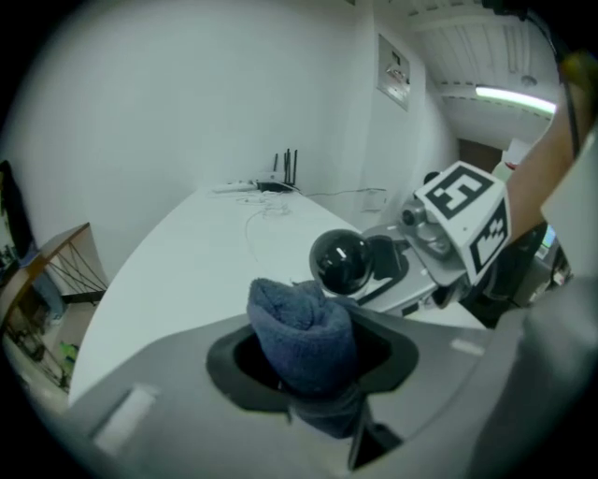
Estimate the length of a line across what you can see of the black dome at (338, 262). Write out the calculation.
True size ≈ 5.2 cm
Edge pixels: (309, 262), (372, 262)
Apparent size = 372 - 309 = 63 px
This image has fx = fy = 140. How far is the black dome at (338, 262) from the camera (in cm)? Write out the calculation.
Distance = focal length · true size / apparent size = 140 · 5.2 / 63 = 11.6 cm
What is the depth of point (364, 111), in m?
0.735
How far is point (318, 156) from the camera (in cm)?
94.4
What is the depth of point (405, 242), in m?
0.135
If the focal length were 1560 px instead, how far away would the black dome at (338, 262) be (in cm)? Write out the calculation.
Distance = focal length · true size / apparent size = 1560 · 5.2 / 63 = 128.8 cm
